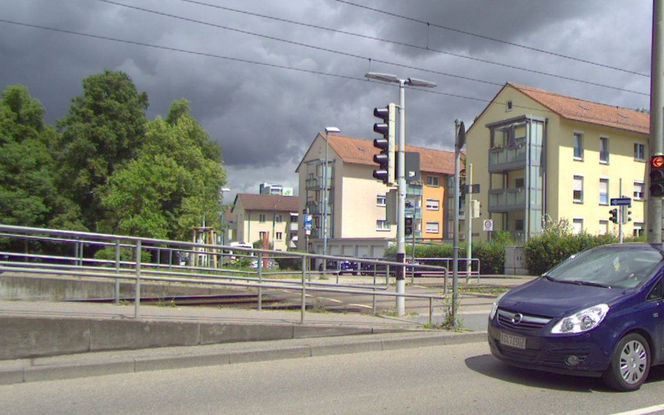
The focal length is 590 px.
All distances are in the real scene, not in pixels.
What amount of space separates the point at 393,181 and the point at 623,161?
33.9 m

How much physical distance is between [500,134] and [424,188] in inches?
1147

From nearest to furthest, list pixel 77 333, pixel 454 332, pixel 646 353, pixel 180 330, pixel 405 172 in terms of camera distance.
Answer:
pixel 646 353, pixel 77 333, pixel 180 330, pixel 454 332, pixel 405 172

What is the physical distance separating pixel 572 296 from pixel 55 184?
59616 millimetres

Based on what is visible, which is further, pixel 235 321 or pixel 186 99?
pixel 186 99

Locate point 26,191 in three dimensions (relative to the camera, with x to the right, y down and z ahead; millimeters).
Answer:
(-29886, -1431, 60321)

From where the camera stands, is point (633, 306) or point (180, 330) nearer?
point (633, 306)

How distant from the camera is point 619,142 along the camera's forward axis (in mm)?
38585

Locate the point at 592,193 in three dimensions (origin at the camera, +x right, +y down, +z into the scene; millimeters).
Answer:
(16915, -882, 37203)

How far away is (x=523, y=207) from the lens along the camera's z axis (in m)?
35.5

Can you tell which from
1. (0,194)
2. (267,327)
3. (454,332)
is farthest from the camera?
(0,194)

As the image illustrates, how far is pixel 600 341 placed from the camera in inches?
233

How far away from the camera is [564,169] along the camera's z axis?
35966 mm

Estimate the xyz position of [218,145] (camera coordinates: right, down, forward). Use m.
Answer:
(-14.49, -7.54, 77.43)

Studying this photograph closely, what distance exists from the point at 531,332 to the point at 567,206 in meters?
32.1

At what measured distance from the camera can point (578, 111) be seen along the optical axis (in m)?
37.4

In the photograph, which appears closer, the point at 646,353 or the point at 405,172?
the point at 646,353

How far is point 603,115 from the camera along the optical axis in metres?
39.4

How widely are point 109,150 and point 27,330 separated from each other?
54.5 meters

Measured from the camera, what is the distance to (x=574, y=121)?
36.6 m

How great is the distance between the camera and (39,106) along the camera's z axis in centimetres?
6206

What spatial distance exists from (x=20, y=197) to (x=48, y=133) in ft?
44.6

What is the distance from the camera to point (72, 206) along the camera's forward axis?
55113 mm
